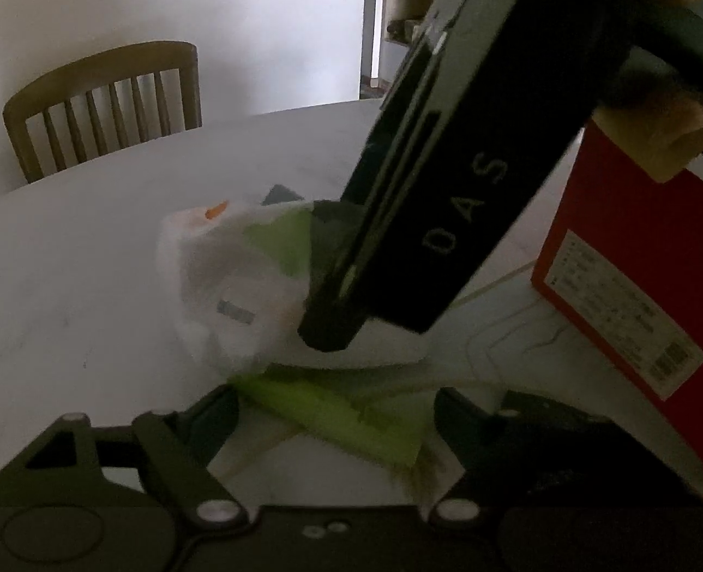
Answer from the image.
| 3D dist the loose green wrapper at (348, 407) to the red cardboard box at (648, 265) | 15.0cm |
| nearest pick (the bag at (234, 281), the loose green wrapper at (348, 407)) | the bag |
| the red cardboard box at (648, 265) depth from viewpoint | 15.3cm |
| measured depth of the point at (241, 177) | 30.9cm |
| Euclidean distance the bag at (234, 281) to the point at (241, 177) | 20.0cm |
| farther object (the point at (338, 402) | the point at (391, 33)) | the point at (391, 33) |
